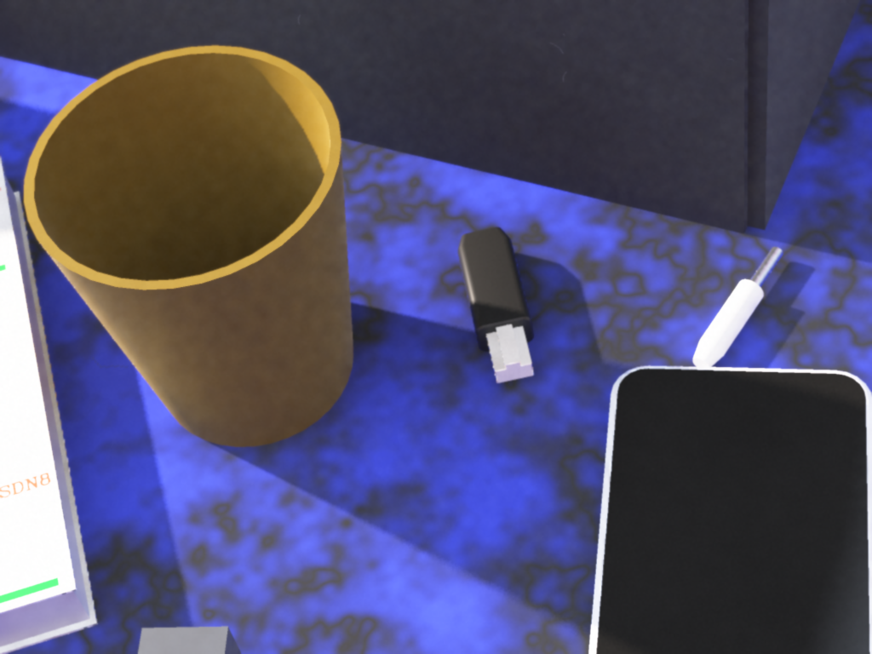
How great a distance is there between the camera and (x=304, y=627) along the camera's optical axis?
520mm

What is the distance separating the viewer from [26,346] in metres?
0.568

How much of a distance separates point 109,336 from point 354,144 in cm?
11.1

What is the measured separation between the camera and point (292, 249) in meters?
0.484

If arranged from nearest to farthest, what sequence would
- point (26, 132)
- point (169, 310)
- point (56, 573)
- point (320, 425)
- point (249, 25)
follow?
point (169, 310)
point (56, 573)
point (320, 425)
point (249, 25)
point (26, 132)

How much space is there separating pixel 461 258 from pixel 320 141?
77mm

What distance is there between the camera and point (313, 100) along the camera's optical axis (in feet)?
1.678

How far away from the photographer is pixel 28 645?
1.733 ft

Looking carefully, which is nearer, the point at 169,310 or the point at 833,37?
the point at 169,310

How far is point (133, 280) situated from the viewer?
477 millimetres

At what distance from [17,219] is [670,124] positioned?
23.0 cm

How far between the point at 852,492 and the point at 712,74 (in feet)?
0.422

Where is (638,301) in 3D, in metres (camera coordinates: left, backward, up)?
(-0.065, -0.573, 0.008)

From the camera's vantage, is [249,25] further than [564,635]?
Yes

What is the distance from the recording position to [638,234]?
59.0cm

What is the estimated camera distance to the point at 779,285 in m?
0.570

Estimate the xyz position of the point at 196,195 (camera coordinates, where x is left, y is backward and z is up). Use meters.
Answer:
(0.075, -0.563, 0.041)
